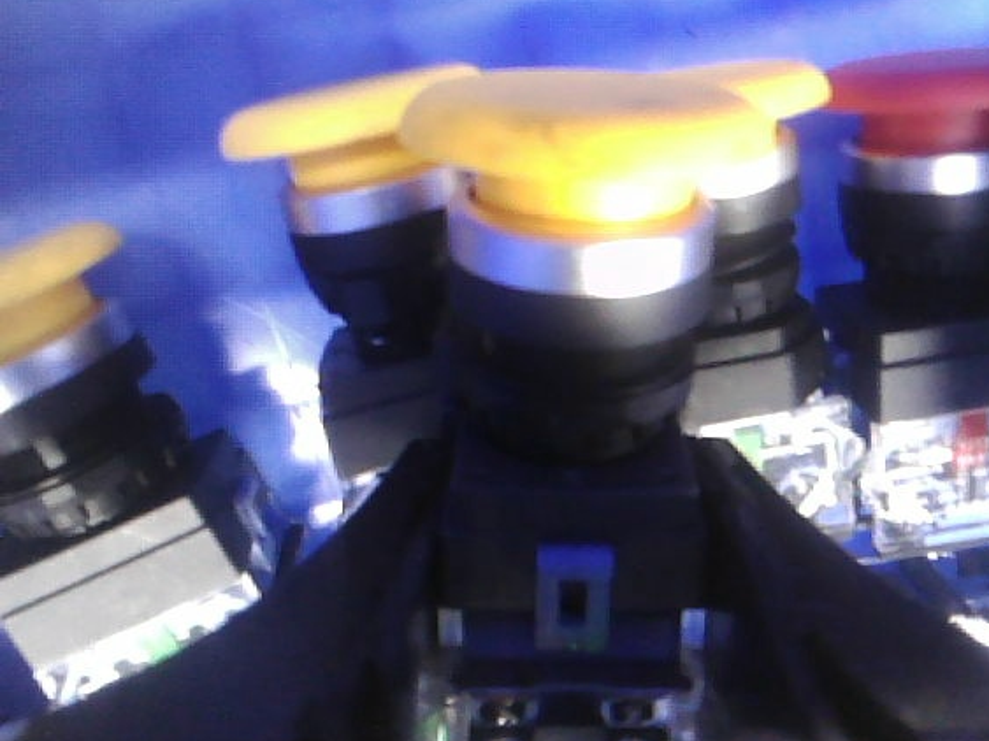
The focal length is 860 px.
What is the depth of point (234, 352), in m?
0.149
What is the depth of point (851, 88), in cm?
12.7
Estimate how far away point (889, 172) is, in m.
0.129
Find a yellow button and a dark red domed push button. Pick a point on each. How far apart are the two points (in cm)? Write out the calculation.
Yellow button: pixel (44, 295), depth ≈ 11.8 cm
Dark red domed push button: pixel (926, 102), depth ≈ 11.9 cm
Difference in the image plane ≈ 12.2 cm
Depth difference = 11.9 − 11.8 = 0.1 cm
Total distance = √(difference in the image plane² + depth difference²) = √(12.2² + 0.1²) = 12.2 cm
